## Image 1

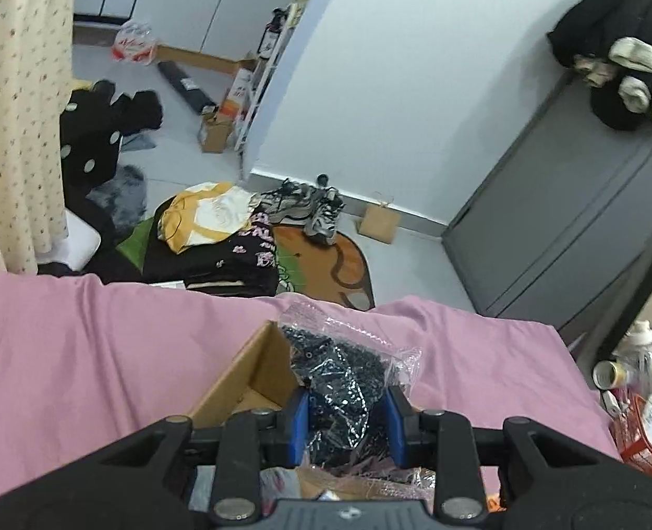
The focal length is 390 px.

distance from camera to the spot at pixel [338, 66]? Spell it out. One hundred nine centimetres
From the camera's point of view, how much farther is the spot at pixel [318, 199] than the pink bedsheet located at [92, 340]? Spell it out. One hundred three centimetres
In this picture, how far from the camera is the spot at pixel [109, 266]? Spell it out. Eighty-two centimetres
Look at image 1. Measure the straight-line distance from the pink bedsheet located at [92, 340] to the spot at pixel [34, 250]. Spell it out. Thirty-four centimetres
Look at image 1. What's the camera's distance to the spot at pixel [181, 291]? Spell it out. Thirty-seven centimetres
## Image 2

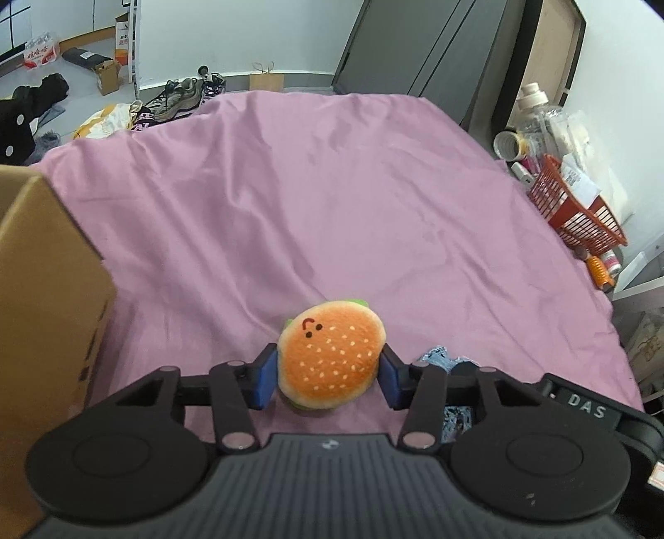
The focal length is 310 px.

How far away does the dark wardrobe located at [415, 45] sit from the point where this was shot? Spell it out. Eighty-seven centimetres
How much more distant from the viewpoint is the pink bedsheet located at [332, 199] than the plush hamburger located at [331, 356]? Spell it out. Twelve centimetres
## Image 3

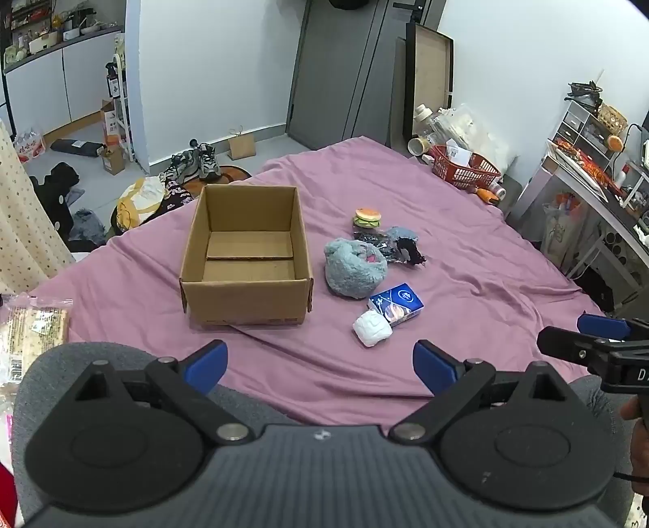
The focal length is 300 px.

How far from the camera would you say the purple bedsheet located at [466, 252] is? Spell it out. Fifty-six centimetres
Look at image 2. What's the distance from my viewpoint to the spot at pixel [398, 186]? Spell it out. Twenty-eight centimetres
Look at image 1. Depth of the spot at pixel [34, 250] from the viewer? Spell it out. Forty-nine centimetres
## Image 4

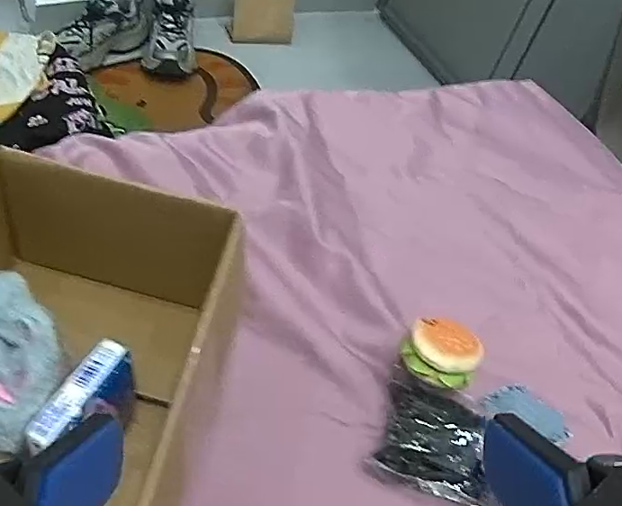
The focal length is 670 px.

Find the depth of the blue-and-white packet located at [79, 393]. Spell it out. Thirty centimetres
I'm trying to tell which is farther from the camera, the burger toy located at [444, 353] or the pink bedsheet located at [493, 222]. The pink bedsheet
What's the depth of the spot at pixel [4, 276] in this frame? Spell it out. Thirty-three centimetres
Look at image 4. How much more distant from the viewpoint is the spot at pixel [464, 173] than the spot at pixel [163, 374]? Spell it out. Twenty centimetres
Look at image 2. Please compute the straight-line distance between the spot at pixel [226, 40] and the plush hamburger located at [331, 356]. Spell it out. One hundred twenty-five centimetres
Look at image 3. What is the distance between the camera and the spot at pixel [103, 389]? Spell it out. Seven centimetres
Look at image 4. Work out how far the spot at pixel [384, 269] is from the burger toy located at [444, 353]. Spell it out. Eleven centimetres
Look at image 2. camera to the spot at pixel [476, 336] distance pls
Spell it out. Twenty-two centimetres
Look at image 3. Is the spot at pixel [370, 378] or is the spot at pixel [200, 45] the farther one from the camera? The spot at pixel [200, 45]
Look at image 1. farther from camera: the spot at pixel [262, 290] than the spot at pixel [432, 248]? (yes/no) No
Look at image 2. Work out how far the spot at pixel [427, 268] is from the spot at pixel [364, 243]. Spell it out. Six centimetres
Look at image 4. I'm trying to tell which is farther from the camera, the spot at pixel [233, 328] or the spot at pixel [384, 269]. The spot at pixel [384, 269]
